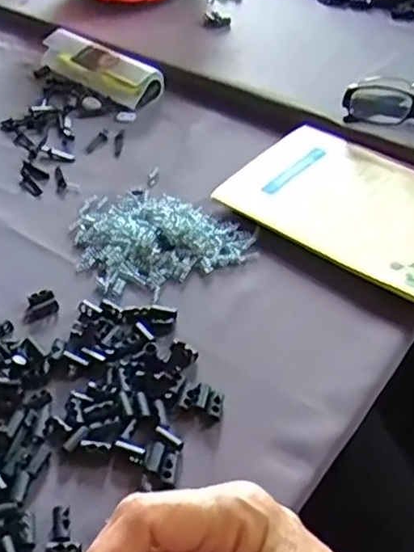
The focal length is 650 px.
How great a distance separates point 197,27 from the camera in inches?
30.53

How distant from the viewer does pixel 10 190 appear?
0.57m

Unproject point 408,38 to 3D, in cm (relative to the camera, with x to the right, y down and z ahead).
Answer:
(22.6, -26.8, 74.5)

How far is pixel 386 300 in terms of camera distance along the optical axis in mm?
458

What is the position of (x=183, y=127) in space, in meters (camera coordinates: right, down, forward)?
(-0.024, -0.147, 0.638)

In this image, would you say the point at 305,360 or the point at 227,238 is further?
the point at 227,238

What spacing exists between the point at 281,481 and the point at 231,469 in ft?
0.09

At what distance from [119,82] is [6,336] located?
346 millimetres

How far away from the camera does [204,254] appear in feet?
1.63

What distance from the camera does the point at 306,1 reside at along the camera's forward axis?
0.83 meters

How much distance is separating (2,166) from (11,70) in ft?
0.60

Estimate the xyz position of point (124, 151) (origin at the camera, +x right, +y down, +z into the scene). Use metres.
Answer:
(-0.079, -0.118, 0.611)

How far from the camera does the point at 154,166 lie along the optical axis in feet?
1.95

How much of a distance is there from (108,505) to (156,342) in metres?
0.11

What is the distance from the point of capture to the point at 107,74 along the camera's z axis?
0.68m

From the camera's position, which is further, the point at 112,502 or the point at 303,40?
the point at 303,40

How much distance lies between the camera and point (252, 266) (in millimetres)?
493

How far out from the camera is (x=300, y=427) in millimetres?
388

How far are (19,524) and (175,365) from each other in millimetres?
133

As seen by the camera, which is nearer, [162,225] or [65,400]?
[65,400]

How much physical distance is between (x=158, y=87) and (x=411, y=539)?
18.72 inches

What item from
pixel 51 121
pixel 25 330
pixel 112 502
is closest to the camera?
pixel 112 502

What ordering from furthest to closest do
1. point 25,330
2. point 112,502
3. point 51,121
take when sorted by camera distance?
point 51,121 → point 25,330 → point 112,502
